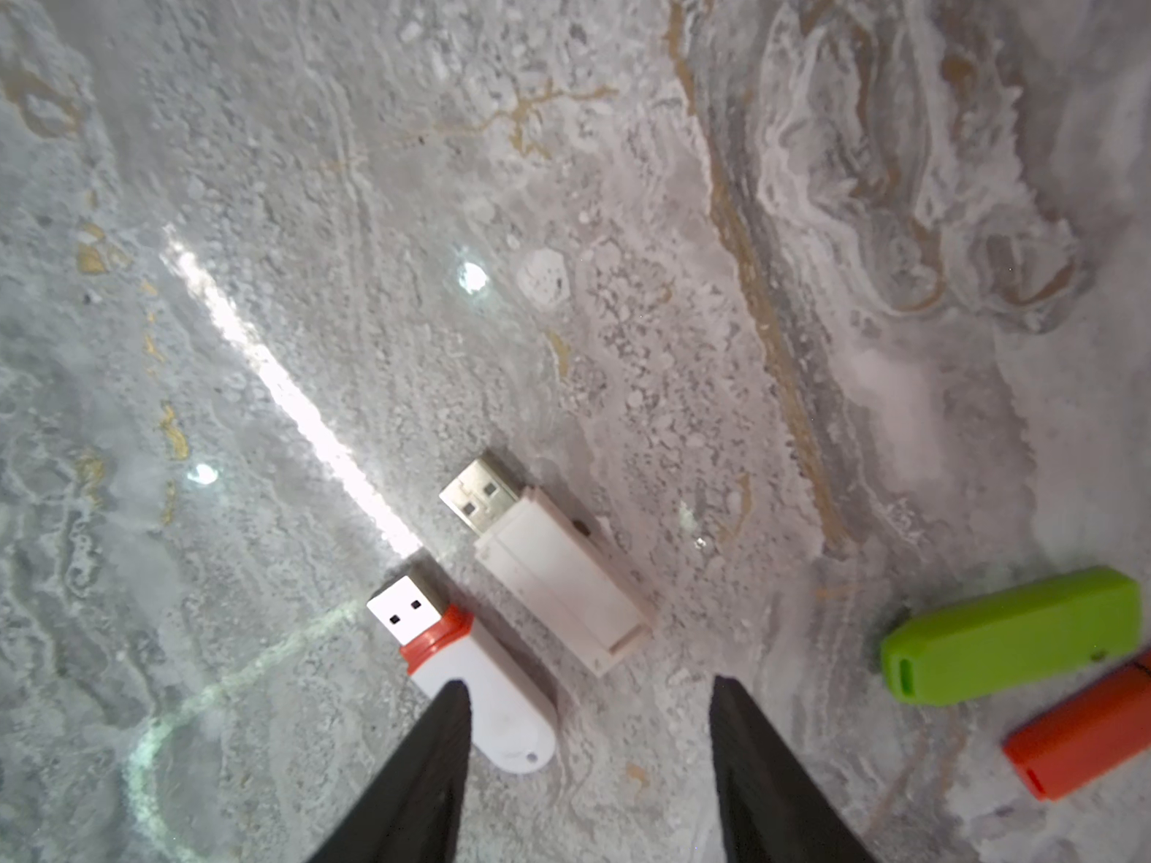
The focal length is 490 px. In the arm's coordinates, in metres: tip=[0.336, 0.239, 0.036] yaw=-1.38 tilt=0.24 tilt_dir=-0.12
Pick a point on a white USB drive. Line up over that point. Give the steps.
White USB drive: pixel (450, 649)
Going straight down, the gripper lands at: (583, 655)
Offset right in the image ≈ -0.029 m
Offset up in the image ≈ 0.002 m
Image right, in the arm's axes = (cos(yaw), sin(yaw)) = (cos(-1.38), sin(-1.38)) = (0.190, -0.982)
Image up, in the arm's axes = (-sin(yaw), cos(yaw)) = (0.982, 0.190)
Move = offset right * image right + offset up * image up = -0.029 * (0.190, -0.982) + 0.002 * (0.982, 0.190) = (-0.004, 0.029) m
New position = tip + move = (0.336, 0.239) + (-0.004, 0.029) = (0.332, 0.268) m
Distance to move = sqrt((-0.004)^2 + 0.029^2) = 0.029 m
Lined up already (within 0.02 m)? 0.029 >= 0.02, so no
